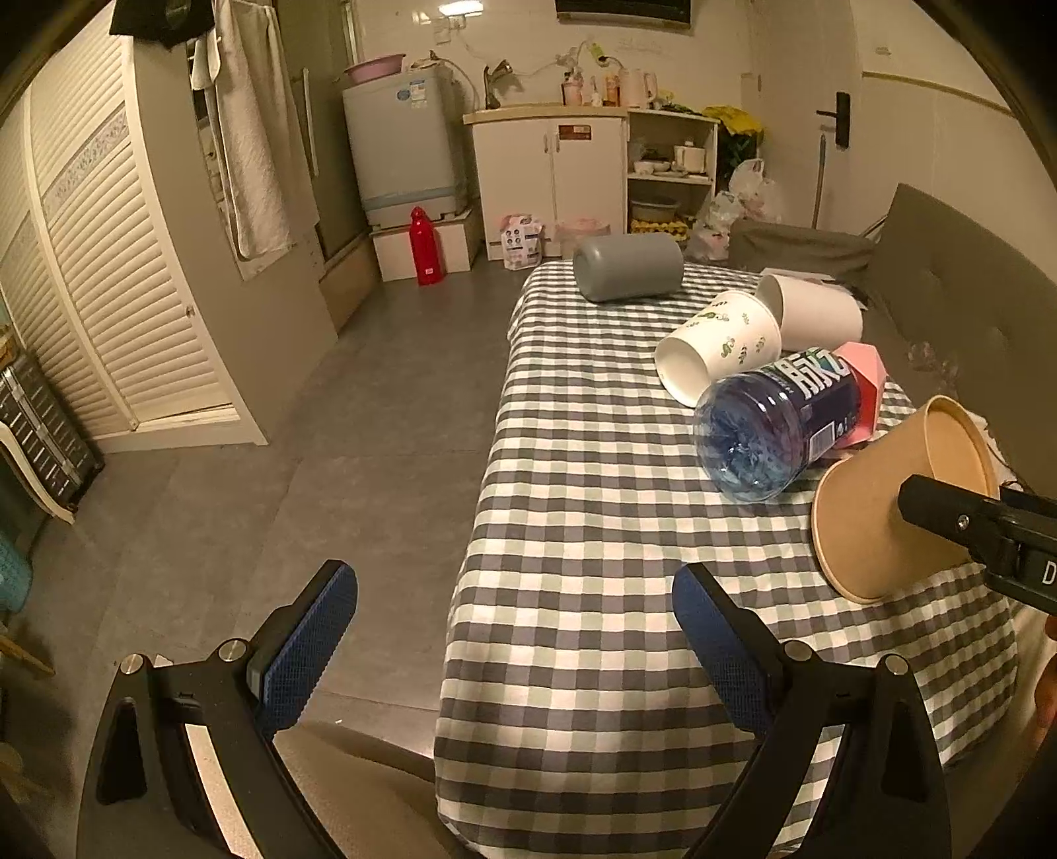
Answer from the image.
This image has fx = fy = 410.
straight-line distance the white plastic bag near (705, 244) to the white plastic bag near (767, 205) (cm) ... 42.2
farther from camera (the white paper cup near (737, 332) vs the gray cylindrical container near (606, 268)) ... gray cylindrical container
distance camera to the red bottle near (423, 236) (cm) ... 160.6
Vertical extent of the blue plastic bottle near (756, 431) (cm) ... 6.6
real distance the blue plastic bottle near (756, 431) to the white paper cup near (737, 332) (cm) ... 9.2
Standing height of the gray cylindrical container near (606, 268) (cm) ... 6.2
